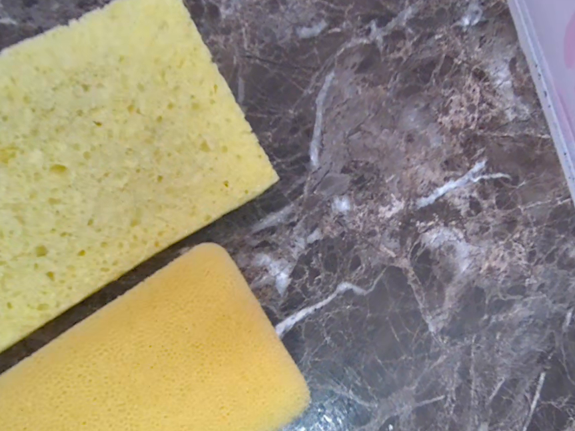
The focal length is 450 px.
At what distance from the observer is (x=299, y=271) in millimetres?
201

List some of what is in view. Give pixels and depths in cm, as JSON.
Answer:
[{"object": "orange sponge", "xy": [111, 400], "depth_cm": 15.0}, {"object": "pale yellow sponge", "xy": [34, 170], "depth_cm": 16.5}]

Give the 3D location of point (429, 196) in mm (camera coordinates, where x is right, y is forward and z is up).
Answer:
(72, 221, 8)

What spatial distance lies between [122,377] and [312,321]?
3.22 inches

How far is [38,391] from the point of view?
0.477 ft

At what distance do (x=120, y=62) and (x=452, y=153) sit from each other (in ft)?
0.504

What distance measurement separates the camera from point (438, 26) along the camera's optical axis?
23.0 centimetres

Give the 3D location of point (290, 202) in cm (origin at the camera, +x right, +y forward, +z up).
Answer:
(0.3, 20.3, 0.4)

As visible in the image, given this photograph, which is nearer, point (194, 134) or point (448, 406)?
point (194, 134)

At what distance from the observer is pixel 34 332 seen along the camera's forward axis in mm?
161

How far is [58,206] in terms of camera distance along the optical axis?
0.166m

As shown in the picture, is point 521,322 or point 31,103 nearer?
point 31,103

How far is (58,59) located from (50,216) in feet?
0.164

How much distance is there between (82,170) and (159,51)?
0.162ft

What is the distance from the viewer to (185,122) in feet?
0.591

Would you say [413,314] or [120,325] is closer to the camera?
[120,325]

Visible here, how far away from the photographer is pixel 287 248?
200 millimetres

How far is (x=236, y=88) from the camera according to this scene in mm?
201
